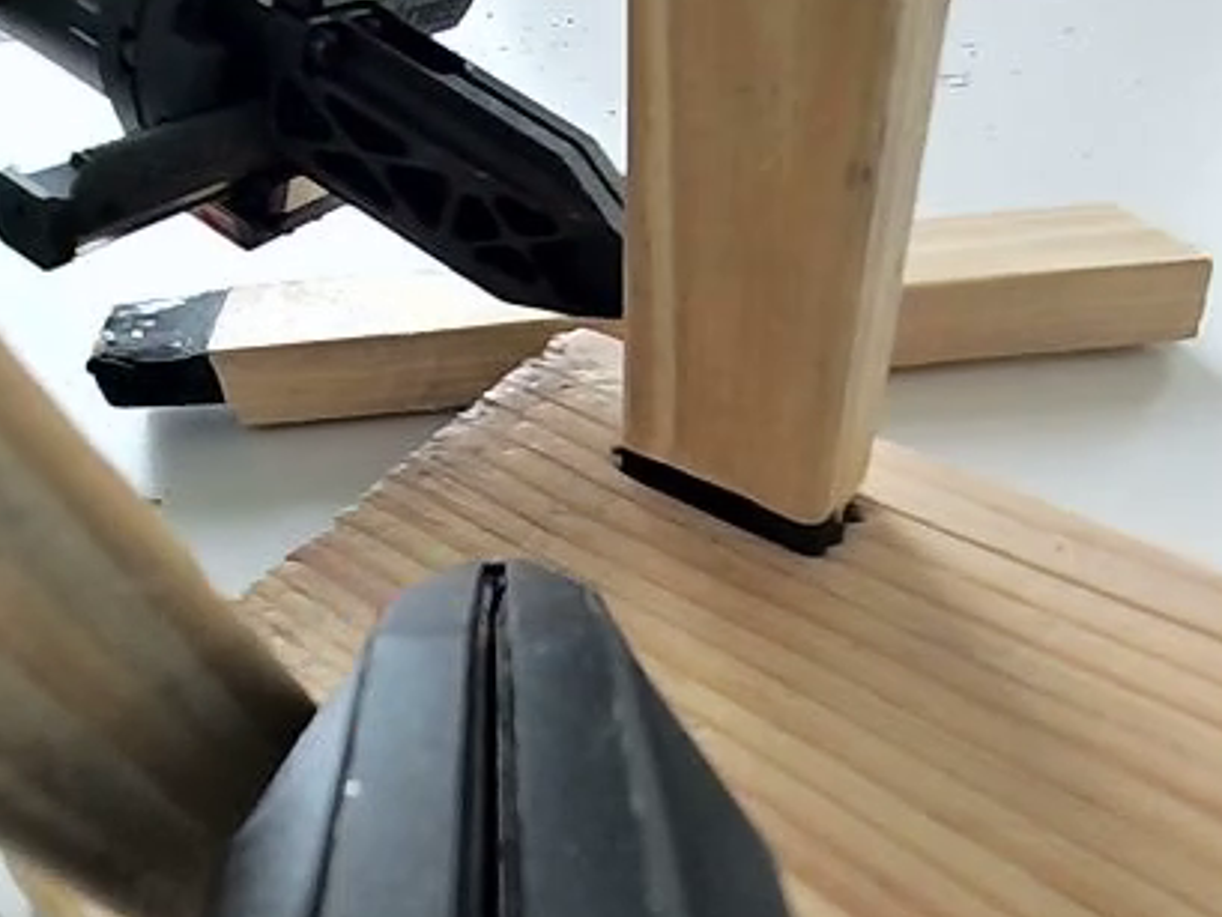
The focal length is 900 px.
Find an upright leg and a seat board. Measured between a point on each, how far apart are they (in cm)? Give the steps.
Upright leg: at (784, 120), depth: about 11.1 cm
Seat board: at (1080, 754), depth: about 11.3 cm
Gap across the image: about 8.7 cm
Depth gap = 11.3 - 11.1 = 0.2 cm
Distance = sqrt(gap across the image^2 + depth gap^2) = sqrt(8.7^2 + 0.2^2) = 8.7 cm
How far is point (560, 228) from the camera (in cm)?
15.7
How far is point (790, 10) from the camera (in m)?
0.10
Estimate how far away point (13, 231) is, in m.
0.15
